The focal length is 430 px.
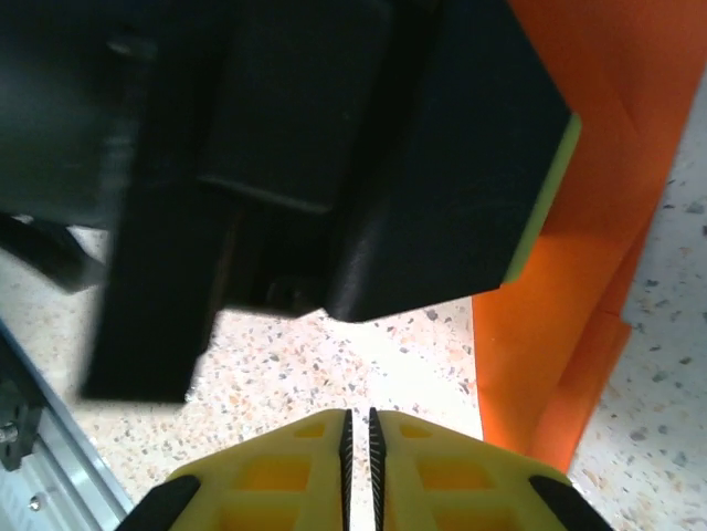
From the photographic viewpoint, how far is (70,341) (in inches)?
10.27

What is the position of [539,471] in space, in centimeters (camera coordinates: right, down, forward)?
(2.7, 3.0, 6.3)

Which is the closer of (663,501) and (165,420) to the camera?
(663,501)

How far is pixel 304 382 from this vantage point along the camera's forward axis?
0.168 m

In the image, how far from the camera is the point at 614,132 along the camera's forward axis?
10.9cm

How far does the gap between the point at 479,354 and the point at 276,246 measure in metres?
0.082

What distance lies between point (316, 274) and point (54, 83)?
0.152 ft

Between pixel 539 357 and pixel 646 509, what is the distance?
0.149 feet

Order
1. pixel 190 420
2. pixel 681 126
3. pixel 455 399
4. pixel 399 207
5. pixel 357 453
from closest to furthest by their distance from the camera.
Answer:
pixel 399 207
pixel 681 126
pixel 455 399
pixel 357 453
pixel 190 420

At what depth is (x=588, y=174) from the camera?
0.369ft

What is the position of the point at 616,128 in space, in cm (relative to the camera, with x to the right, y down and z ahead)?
(6.7, -3.6, 10.9)

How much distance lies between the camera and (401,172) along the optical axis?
2.72 inches

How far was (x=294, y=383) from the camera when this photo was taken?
171 mm

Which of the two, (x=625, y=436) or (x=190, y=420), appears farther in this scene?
(x=190, y=420)

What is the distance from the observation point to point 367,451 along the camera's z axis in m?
0.155

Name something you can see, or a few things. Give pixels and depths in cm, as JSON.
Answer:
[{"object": "paper", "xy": [584, 222], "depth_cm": 11.3}]

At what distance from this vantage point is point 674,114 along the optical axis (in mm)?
103
